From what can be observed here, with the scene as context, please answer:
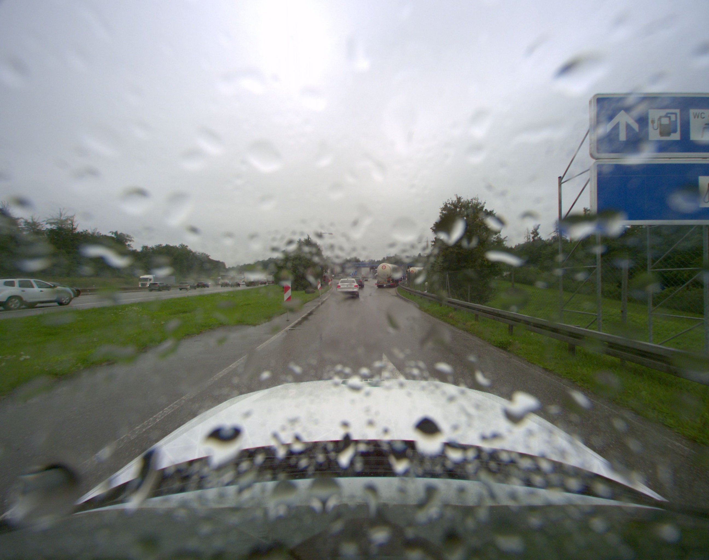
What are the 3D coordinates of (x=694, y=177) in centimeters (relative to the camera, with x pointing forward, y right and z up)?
(520, 657, 194)

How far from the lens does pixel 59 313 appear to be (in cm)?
1043

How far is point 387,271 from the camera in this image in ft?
115

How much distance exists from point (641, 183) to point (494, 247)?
774 inches

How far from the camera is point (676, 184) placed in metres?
5.19

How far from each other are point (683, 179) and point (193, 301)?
74.5ft

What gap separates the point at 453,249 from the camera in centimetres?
2313

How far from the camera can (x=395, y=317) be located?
10.5 metres

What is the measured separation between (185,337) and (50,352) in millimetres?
2520

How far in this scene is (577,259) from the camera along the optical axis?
551 centimetres

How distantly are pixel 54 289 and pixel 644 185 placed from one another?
81.3 ft

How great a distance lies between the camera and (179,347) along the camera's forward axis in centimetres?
679

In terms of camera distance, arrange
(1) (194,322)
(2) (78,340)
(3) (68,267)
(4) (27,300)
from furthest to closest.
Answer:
(3) (68,267), (4) (27,300), (1) (194,322), (2) (78,340)

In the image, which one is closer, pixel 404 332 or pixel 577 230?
pixel 577 230

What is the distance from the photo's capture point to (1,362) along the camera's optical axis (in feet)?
17.1

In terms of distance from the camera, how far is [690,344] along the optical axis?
80.1ft

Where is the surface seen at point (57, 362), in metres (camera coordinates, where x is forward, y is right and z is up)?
(4.44, -5.06, -1.39)

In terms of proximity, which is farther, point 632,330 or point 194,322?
point 632,330

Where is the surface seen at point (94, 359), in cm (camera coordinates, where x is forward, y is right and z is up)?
(485, -484, -146)

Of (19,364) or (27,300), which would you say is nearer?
(19,364)

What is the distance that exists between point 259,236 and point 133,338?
458cm

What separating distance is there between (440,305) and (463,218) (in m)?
13.7

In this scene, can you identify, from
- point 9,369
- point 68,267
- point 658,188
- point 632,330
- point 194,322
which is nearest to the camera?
point 9,369
